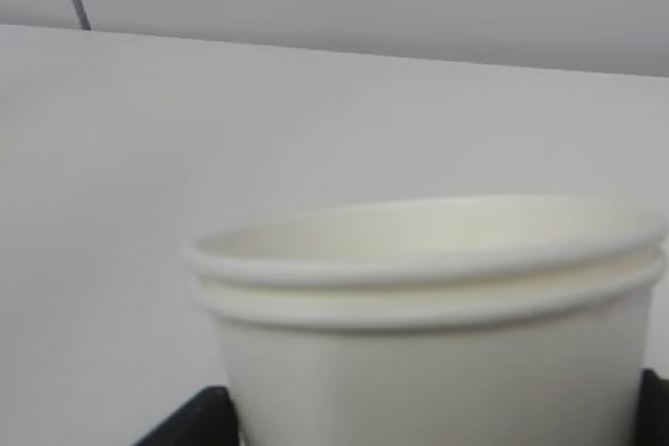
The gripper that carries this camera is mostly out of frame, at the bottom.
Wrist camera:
Need the vertical delta between the gripper's pointing axis and the paper cup at (434,357) in gripper coordinates. A rough figure will do. Say it as you would aloud.
Answer:
up by three centimetres
Compute the depth of the paper cup at (434,357) in camera coordinates. A rough figure will do. Say it as you would aloud.
Answer:
eight centimetres
